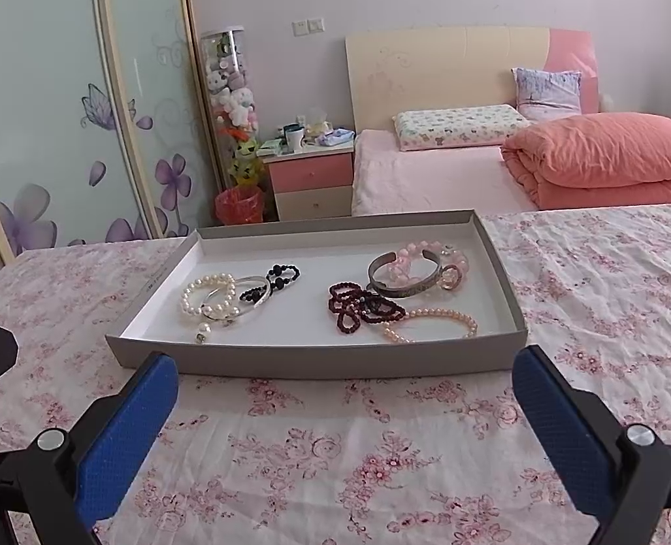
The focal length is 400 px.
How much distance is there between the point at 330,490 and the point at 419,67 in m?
2.18

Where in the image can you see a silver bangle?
[249,304]

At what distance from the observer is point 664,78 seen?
1.80 meters

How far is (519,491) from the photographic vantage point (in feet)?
0.59

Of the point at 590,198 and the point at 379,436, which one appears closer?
the point at 379,436

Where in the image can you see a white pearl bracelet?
(201, 295)

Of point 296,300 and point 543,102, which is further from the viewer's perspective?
point 543,102

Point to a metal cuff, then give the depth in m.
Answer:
(403,280), 0.362 m

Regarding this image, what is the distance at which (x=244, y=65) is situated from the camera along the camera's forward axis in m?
1.95

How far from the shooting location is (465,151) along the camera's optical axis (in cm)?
166.5

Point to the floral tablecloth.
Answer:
(641,334)

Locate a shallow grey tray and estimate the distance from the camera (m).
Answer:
(308, 357), 0.269 m

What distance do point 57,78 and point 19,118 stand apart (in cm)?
24.5

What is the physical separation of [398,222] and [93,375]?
0.35 meters

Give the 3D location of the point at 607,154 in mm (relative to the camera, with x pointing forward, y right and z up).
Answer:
(964, 810, 334)

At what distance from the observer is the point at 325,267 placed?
0.41 m

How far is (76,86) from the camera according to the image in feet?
3.73

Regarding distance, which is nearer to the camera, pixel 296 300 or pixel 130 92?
pixel 296 300

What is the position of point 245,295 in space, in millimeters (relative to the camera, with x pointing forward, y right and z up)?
(386, -87, -23)

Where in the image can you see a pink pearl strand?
[436, 320]

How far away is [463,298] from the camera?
0.34 m

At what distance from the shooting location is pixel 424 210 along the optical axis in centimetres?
124.1

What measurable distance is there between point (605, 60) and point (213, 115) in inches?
94.74
